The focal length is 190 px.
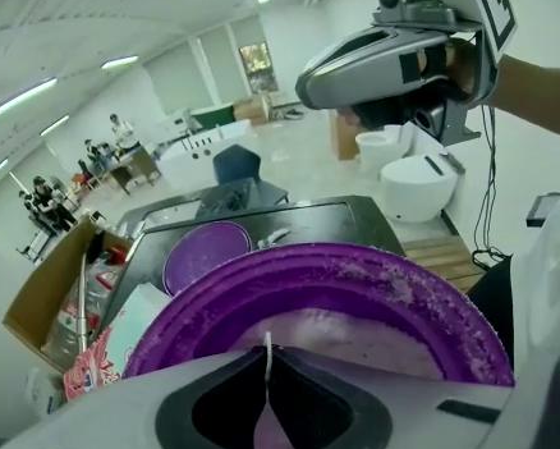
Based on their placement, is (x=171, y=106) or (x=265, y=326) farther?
(x=171, y=106)

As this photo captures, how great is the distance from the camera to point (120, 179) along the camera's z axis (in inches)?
129.56

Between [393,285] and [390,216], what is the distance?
1.902 metres

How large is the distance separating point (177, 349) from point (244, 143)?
2779 millimetres

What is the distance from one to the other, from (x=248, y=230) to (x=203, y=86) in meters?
5.613

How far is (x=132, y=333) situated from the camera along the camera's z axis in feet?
0.533

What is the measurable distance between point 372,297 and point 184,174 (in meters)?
3.219

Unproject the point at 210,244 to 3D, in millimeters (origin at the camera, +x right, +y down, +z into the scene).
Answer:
(-125, 35, 332)

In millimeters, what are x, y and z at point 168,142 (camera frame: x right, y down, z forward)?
(-3060, -2386, 4795)

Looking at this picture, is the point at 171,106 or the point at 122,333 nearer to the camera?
the point at 122,333

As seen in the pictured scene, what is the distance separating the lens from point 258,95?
4.166 m

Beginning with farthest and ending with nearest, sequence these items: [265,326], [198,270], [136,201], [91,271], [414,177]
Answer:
[136,201] > [414,177] > [91,271] > [198,270] > [265,326]

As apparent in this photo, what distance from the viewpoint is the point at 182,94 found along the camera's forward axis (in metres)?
4.307

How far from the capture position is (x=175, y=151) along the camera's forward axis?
2.659 metres

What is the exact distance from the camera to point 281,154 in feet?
9.944

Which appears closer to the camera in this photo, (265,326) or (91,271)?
(265,326)

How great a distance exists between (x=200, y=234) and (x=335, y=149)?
8.782 ft

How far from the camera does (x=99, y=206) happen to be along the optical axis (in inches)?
139.59

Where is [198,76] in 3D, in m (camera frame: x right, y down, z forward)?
(-1.918, -3.799, 4.085)

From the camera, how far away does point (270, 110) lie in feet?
14.360

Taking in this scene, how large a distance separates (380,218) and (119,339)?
0.417 meters

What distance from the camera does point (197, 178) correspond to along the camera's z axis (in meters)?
2.856

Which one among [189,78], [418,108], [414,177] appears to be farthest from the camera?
[189,78]
